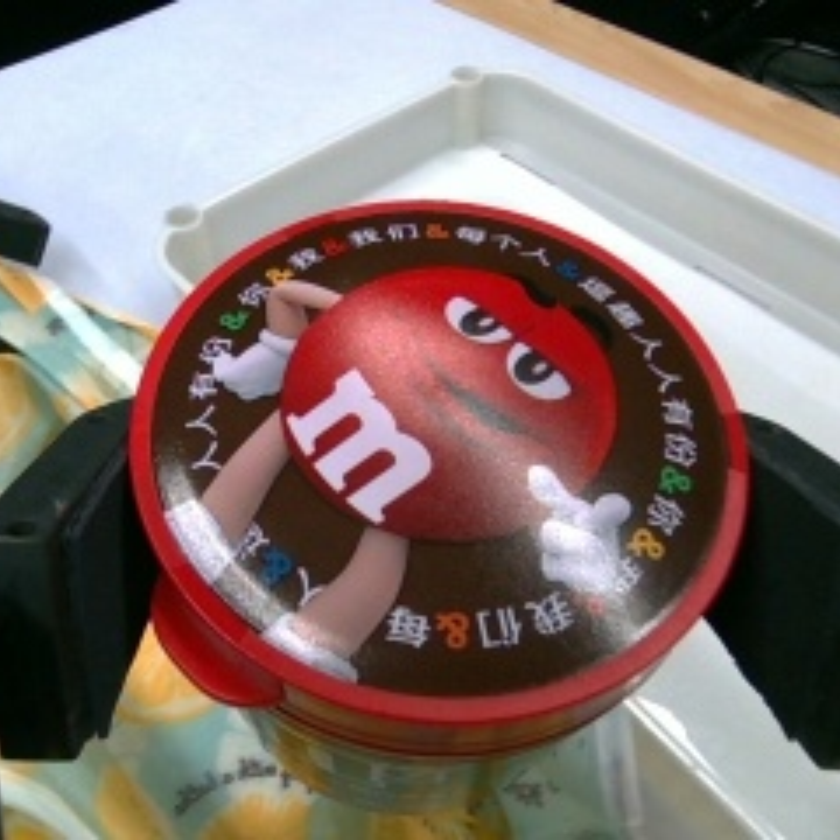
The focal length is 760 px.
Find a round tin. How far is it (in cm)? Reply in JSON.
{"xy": [435, 456], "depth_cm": 8.1}
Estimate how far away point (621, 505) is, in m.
0.08
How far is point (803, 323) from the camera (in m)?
0.30
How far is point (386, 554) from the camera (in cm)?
7.5
